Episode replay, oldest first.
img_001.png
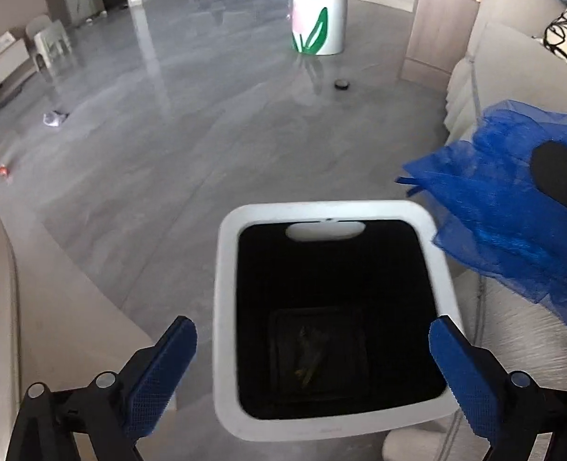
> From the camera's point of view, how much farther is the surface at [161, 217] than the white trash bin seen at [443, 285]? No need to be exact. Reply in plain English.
About 41 centimetres further away.
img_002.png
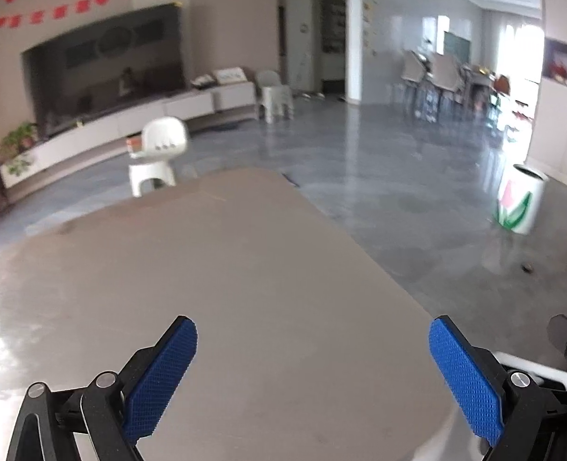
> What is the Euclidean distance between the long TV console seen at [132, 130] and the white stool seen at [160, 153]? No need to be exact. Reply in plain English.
Roughly 126 centimetres.
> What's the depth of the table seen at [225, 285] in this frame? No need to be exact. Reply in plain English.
38 centimetres or so.
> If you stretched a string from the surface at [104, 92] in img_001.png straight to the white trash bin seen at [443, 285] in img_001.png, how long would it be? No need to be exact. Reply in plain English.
The distance is about 147 centimetres.
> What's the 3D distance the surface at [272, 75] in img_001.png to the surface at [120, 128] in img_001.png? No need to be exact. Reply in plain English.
Somewhere around 58 centimetres.
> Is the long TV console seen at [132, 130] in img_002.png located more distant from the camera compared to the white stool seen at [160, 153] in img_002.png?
Yep
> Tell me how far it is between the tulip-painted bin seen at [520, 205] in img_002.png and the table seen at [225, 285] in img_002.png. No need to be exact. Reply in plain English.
Straight line: 134 centimetres.
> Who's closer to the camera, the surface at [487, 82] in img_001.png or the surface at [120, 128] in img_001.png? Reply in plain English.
It looks like the surface at [487, 82] in img_001.png is nearer.
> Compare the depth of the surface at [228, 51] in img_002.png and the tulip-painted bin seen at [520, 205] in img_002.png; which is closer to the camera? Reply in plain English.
The tulip-painted bin seen at [520, 205] in img_002.png, by the look of it.
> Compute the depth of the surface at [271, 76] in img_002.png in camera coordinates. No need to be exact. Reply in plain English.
Roughly 289 centimetres from the viewpoint.
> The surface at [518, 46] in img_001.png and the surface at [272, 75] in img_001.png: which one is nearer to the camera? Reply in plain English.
The surface at [518, 46] in img_001.png is nearer the lens.
